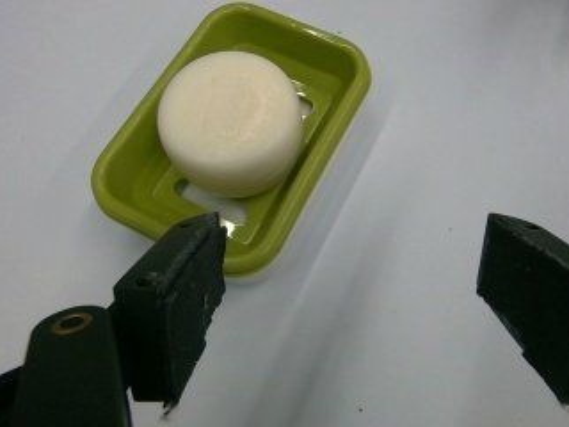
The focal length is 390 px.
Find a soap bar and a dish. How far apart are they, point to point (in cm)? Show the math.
Soap bar: at (230, 120), depth ≈ 16.4 cm
Dish: at (123, 173), depth ≈ 17.8 cm
Gap across the image ≈ 5.7 cm
Depth gap = 17.8 - 16.4 = 1.4 cm
Total distance = √(gap across the image² + depth gap²) = √(5.7² + 1.4²) = 5.9 cm
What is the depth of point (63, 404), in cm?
4.9
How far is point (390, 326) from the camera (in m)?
0.183
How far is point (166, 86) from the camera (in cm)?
18.6
